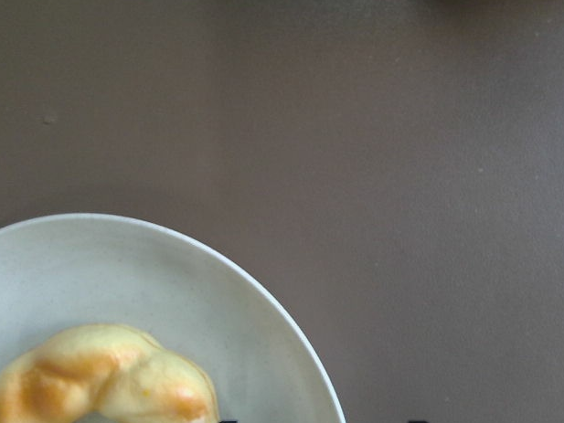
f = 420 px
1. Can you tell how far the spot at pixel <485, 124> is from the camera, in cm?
It's about 16.7 cm away.
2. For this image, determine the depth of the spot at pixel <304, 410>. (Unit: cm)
About 16.8 cm from the camera.
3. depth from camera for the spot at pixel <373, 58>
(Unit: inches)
It's about 6.8 in away.
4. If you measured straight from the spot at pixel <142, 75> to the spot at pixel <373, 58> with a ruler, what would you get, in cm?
Roughly 9.8 cm.
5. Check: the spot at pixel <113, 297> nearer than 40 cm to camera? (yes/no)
yes
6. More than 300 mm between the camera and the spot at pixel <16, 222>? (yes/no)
no
